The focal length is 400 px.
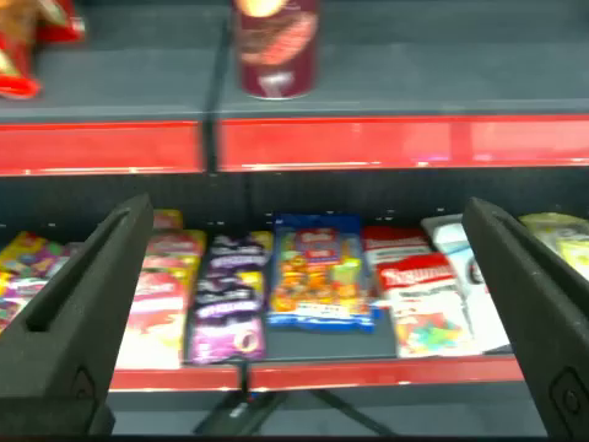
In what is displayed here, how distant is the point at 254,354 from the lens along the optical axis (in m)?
0.599

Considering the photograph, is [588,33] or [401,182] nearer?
[588,33]

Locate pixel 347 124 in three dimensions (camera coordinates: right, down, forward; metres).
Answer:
(0.040, -0.074, 0.312)

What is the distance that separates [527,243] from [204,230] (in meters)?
0.704

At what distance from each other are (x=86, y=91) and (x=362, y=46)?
0.271 m

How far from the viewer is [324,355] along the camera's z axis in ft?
1.990

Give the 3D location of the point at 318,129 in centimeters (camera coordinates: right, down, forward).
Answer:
(1.8, -7.0, 31.2)

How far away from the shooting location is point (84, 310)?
0.082 metres

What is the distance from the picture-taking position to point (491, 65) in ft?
1.277

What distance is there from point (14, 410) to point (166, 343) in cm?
58.3

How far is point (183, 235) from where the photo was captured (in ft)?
2.431

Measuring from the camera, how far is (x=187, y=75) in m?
0.363

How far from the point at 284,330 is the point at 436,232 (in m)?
0.319

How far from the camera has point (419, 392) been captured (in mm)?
971

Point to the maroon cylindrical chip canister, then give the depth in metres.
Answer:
(280, 49), 0.302 metres

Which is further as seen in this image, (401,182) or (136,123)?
(401,182)

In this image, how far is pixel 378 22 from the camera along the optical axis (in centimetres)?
47.7

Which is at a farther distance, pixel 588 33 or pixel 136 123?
pixel 588 33
